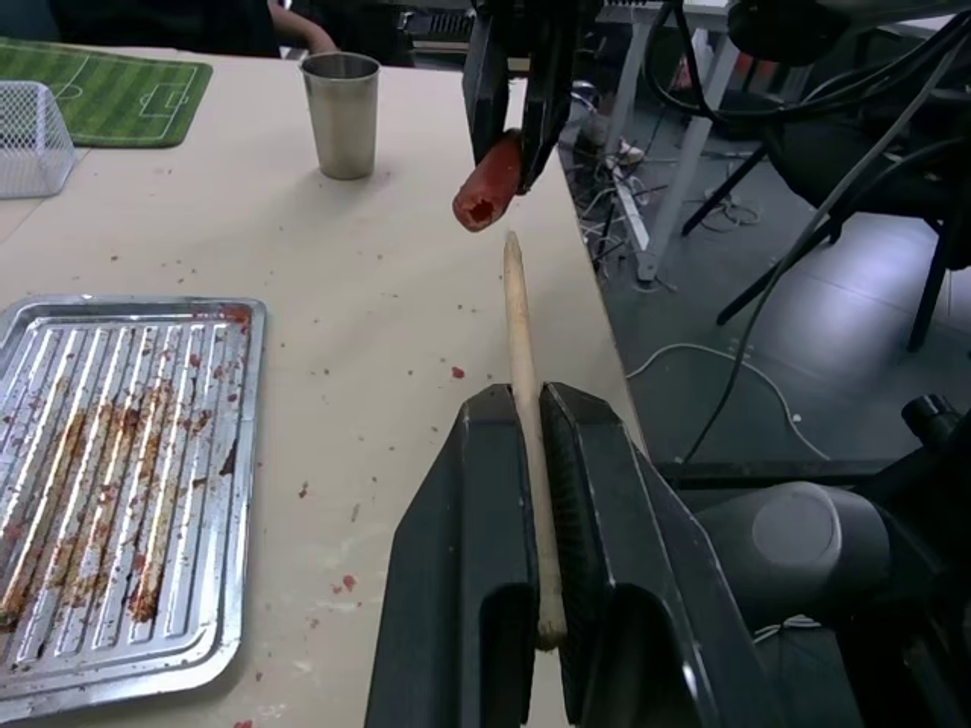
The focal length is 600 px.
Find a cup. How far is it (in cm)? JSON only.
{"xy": [339, 79], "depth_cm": 45.0}
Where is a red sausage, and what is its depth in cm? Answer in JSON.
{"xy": [487, 193], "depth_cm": 18.9}
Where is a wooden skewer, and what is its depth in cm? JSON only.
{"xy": [551, 625], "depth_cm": 6.7}
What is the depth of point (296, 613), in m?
0.25
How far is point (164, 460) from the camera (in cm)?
28.7
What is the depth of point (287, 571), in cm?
25.9
